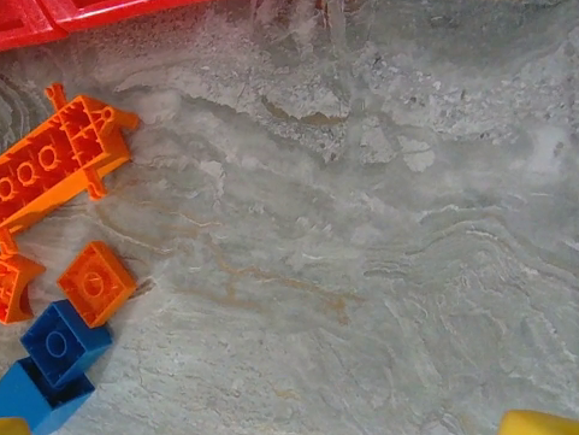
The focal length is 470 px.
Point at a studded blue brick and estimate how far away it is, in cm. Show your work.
Location: (59, 342)
Opposite edges: (39, 317), (90, 367)
Apparent size = √((90 - 39)² + (367 - 317)²) = 71 px
Actual size ≈ 3.6 cm
Depth = focal length · actual size / apparent size = 470 · 3.6 / 71 = 23.8 cm
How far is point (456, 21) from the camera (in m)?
0.18
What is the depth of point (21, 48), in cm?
25.8
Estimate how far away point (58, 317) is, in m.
0.23
